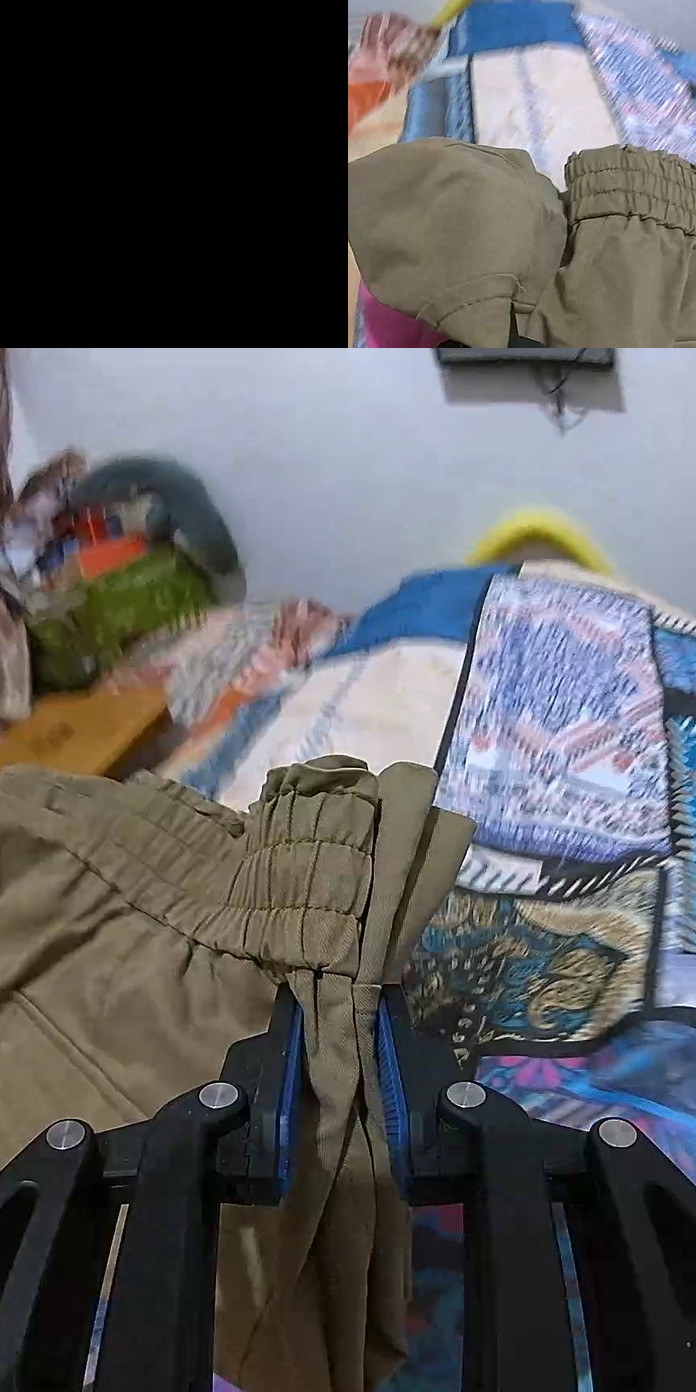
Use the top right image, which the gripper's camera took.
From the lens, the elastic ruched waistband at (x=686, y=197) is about 19 cm away.
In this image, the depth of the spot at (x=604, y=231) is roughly 15 cm.
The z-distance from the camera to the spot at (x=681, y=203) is 18 cm.
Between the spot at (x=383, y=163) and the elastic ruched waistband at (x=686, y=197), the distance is 17 cm.
